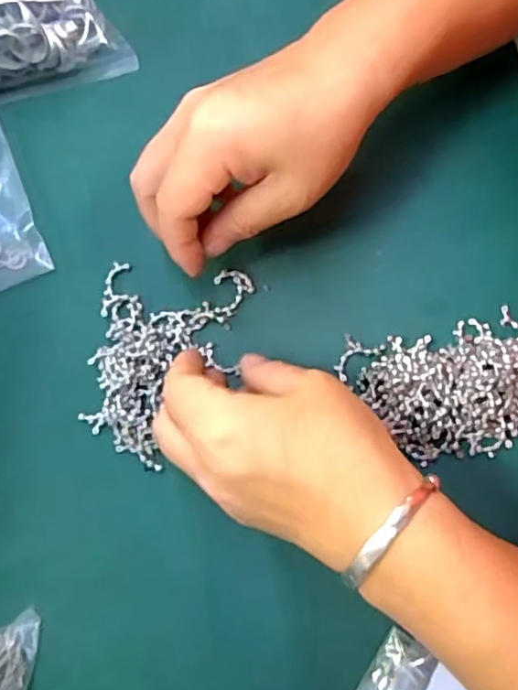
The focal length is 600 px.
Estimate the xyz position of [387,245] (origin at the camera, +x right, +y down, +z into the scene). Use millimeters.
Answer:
(72, -55, 325)

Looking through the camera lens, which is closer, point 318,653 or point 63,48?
point 318,653

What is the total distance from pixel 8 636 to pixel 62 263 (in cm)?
19.0

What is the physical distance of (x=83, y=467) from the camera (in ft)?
1.060

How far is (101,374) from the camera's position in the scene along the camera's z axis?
1.068 ft

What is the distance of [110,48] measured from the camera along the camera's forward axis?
1.192 feet

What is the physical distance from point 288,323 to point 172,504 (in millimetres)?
111

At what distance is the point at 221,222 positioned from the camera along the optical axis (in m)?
0.288

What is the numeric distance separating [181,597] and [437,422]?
15.4 centimetres

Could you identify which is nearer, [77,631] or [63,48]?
[77,631]

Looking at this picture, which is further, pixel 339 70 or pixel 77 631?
pixel 77 631

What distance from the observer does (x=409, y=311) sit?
31.8cm

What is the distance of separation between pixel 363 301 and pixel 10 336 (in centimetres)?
19.3

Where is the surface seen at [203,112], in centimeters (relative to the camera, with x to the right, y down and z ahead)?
(-2.2, -9.6, 24.7)

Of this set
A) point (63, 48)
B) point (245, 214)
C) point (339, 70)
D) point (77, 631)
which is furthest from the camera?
point (63, 48)

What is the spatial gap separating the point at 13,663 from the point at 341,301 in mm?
236

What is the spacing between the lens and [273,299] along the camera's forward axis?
328mm

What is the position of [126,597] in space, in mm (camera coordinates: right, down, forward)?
(-64, 125, 311)

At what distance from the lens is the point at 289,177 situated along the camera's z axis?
0.258 metres

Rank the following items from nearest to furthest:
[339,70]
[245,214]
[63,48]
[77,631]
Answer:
[339,70] < [245,214] < [77,631] < [63,48]

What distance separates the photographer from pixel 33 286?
34.2 cm

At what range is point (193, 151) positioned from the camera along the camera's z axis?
0.249 metres

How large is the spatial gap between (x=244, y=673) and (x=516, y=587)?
150 millimetres
